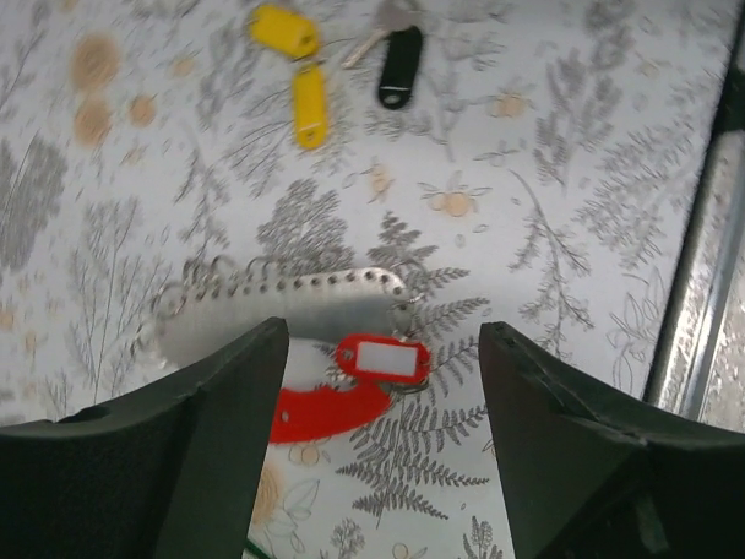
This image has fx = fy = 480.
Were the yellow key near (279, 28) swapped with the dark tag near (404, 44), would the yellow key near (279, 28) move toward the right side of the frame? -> yes
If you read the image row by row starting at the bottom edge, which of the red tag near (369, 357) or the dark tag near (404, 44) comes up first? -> the red tag
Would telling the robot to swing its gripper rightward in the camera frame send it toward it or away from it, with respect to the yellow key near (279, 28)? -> away from it
